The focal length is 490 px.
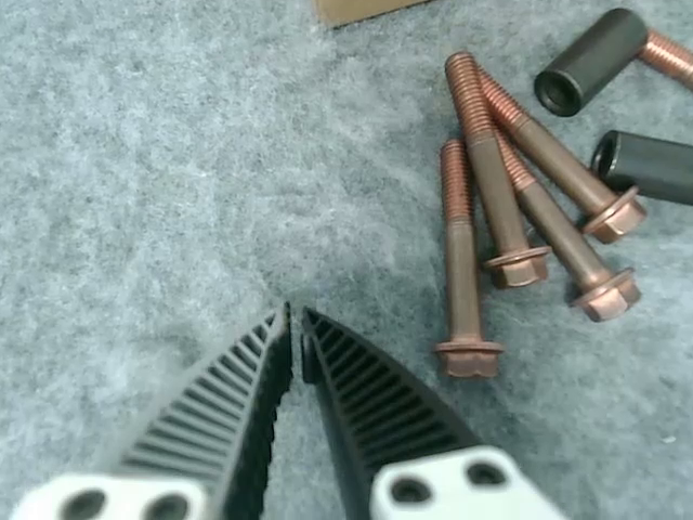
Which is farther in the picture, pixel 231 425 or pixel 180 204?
pixel 180 204

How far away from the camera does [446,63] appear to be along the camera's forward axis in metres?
0.154

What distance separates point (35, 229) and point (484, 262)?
0.468 ft

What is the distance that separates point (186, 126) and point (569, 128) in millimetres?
126

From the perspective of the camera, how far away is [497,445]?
138 millimetres

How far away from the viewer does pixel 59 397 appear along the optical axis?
14.8 centimetres

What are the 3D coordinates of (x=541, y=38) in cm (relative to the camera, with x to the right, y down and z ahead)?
(6.7, -7.7, 16.8)

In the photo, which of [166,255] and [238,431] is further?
[166,255]

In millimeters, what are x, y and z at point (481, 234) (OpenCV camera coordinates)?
(42, -9, 151)

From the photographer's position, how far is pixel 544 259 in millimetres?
138

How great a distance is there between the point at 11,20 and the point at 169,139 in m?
0.082

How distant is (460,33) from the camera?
6.68 inches

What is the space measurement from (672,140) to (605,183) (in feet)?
0.103

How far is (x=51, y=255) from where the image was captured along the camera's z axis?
158 mm

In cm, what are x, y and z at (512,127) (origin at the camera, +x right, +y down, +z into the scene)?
(5.0, -4.1, 14.9)

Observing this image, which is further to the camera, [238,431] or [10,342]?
[10,342]

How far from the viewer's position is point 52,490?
0.071m

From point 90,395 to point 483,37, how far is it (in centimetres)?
17.2

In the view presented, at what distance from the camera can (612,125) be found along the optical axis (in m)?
0.159

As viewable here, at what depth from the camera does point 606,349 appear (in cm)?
14.3

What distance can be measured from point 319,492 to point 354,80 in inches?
5.14
